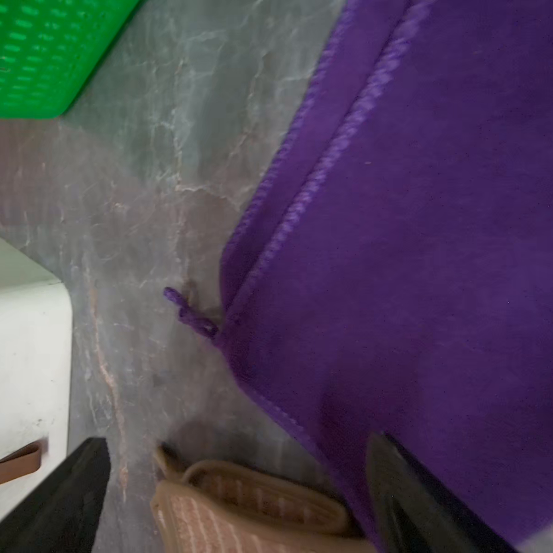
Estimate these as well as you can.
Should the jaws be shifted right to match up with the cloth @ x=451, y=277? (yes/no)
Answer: Yes
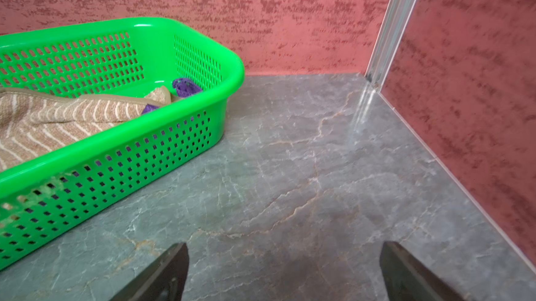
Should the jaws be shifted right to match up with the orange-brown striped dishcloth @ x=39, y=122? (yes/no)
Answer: No
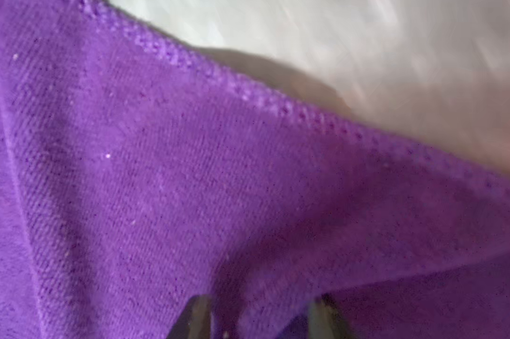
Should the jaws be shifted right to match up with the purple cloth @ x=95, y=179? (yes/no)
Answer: No
